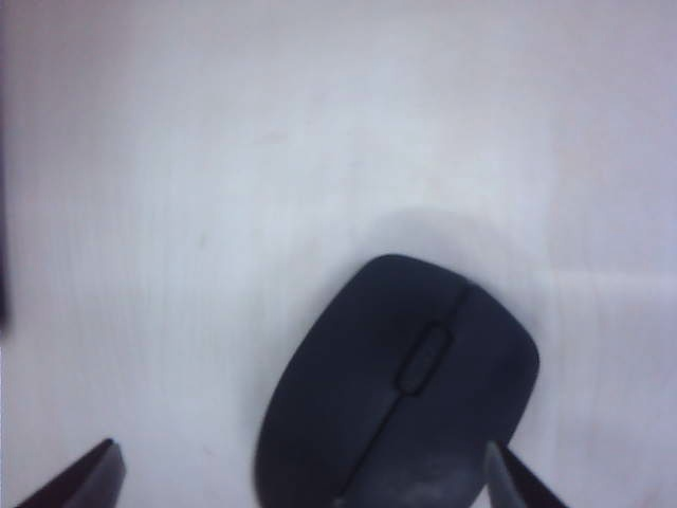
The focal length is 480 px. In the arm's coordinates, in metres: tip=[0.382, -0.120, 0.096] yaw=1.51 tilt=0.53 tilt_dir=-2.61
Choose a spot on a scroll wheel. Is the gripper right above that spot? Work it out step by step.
Scroll wheel: pixel (419, 360)
Where the gripper would land: (349, 394)
Offset right in the image ≈ 0.017 m
Offset up in the image ≈ 0.010 m
Image right, in the arm's axes = (cos(yaw), sin(yaw)) = (cos(1.51), sin(1.51)) = (0.061, 0.998)
Image up, in the arm's axes = (-sin(yaw), cos(yaw)) = (-0.998, 0.061)
Move = offset right · image right + offset up · image up = 0.017 · (0.061, 0.998) + 0.010 · (-0.998, 0.061) = (-0.009, 0.018) m
Goal = tip + move = (0.382, -0.120) + (-0.009, 0.018) = (0.373, -0.102) m
Length of the move = √((-0.009)² + 0.018²) = 0.02012 m
Lined up (within 0.02 m)? 0.02012 ≥ 0.02, so no
